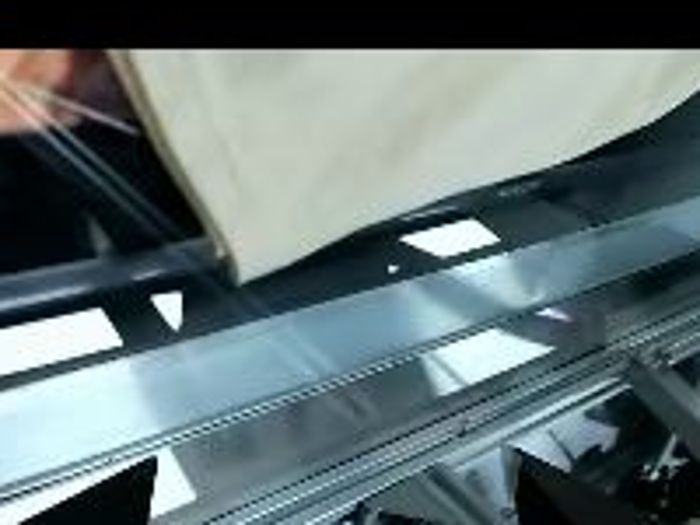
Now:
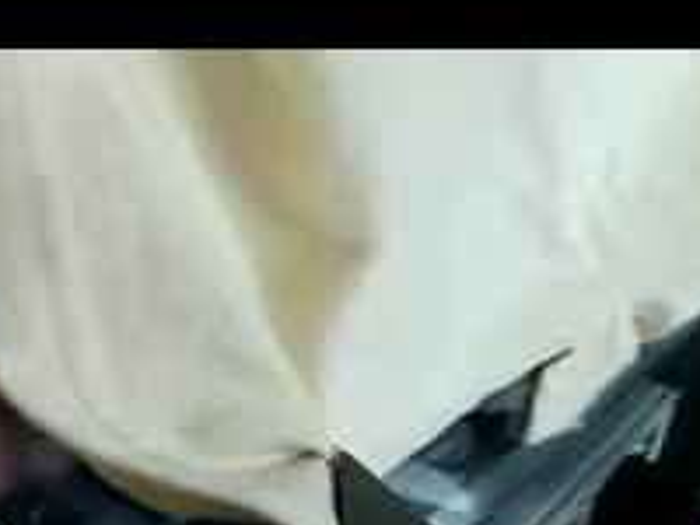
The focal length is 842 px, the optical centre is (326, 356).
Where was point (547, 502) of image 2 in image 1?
[659, 316]
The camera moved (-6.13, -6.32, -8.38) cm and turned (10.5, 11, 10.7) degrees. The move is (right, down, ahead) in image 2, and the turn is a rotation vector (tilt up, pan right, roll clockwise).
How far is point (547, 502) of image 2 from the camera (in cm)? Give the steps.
Match in image 1: (659, 316)
Lens distortion: small
Without the rotation = (659, 316) rotated by (-10.5, -11, -10.7) degrees = (486, 425)
Shift in y = 425 − 502 = -77 px
Pixels from centre = 425 − 356 = 69 px
Depth = (focal length × move down − pixels from centre × move ahead) ÷ shift = (842 × (-6.32) − 69 × (-8.38)) ÷ (-77) = (-5321.44 − (-578.22)) ÷ (-77) = -4743.22 ÷ (-77) = 61.6 cm
